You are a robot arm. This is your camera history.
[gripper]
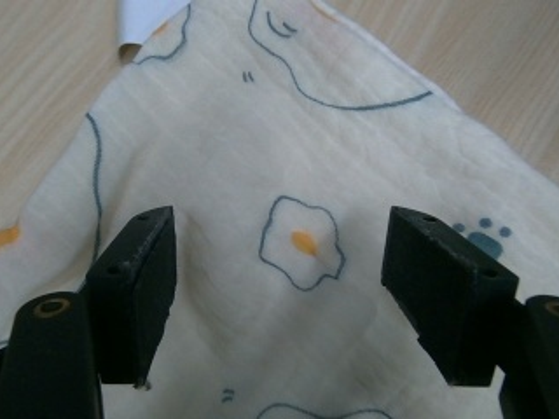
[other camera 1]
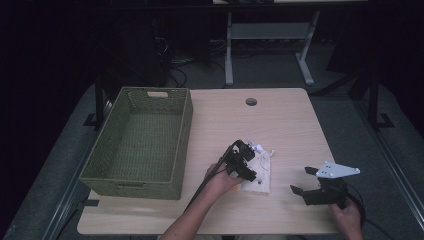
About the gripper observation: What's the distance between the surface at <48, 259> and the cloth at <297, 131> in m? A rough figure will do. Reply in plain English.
The distance is about 0.09 m.

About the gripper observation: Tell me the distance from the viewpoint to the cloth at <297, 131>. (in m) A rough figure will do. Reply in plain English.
Around 0.12 m.

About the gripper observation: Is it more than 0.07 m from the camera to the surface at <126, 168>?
Yes

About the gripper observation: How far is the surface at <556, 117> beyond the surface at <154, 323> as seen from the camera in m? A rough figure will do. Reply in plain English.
I'd say 0.07 m.

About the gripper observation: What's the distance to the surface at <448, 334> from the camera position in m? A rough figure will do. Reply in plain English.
Approximately 0.08 m.

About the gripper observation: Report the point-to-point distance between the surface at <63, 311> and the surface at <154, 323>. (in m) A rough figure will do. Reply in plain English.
The distance is about 0.02 m.

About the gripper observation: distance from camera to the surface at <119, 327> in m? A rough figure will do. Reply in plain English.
It's 0.06 m away.

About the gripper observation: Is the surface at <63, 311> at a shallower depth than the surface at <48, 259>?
Yes

